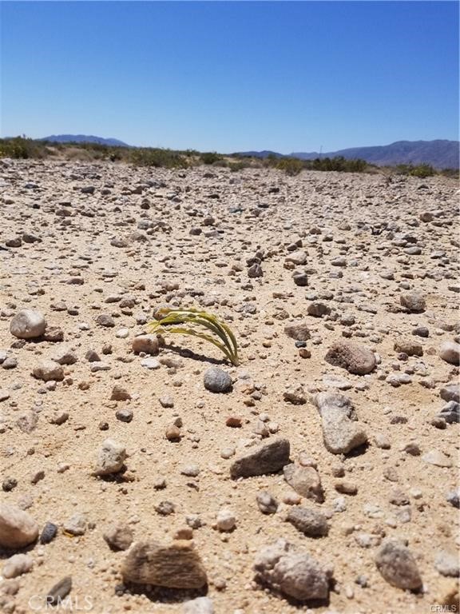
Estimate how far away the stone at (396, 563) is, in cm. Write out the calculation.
Edge pixels: (386, 541), (416, 593)
True size ≈ 5.8 cm
Size in pixels = √((416 − 386)² + (593 − 541)²) = 60 px
Focal length ≈ 460 px
Depth = focal length × true size / size in pixels = 460 × 5.8 / 60 = 44.5 cm
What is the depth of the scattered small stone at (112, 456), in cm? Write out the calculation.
Edge pixels: (113, 440), (101, 477)
True size ≈ 5.8 cm
Size in pixels = √((113 − 101)² + (477 − 440)²) = 39 px
Depth = focal length × true size / size in pixels = 460 × 5.8 / 39 = 68.4 cm
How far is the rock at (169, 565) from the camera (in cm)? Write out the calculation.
Edge pixels: (120, 571), (206, 572)
True size ≈ 8.1 cm
Size in pixels = √((206 − 120)² + (572 − 571)²) = 86 px
Depth = focal length × true size / size in pixels = 460 × 8.1 / 86 = 43.3 cm
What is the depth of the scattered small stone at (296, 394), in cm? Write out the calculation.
Edge pixels: (282, 395), (306, 395)
True size ≈ 3.8 cm
Size in pixels = 306 − 282 = 24 px
Depth = focal length × true size / size in pixels = 460 × 3.8 / 24 = 72.8 cm
